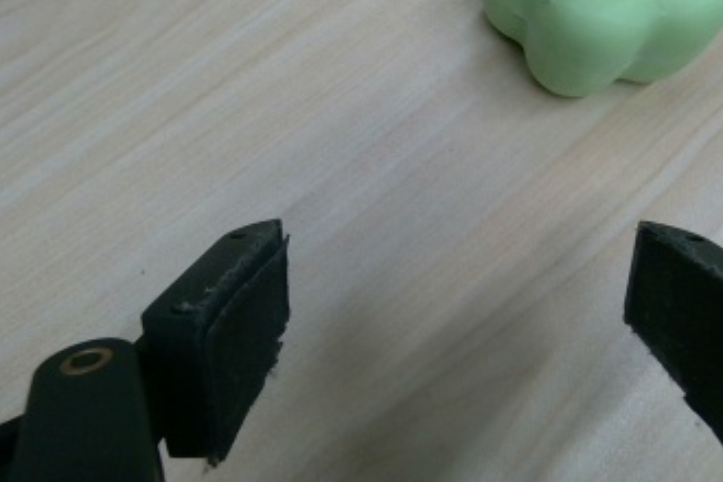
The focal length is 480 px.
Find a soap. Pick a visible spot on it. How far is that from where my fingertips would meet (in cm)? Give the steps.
Where the fingertips would meet: pixel (459, 246), depth ≈ 11.2 cm
Soap: pixel (610, 16), depth ≈ 11.2 cm
Ahead = object depth - fingertip depth = 11.2 - 11.2 = 0.0 cm
Right of the fingertips ≈ 3.6 cm
Down from the fingertips ≈ -5.5 cm
Distance = √(ahead² + right² + down²) = √(0.0² + 3.6² + (-5.5)²) = 6.6 cm
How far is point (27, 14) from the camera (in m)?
0.15
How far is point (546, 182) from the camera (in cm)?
13.6
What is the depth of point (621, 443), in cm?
11.7
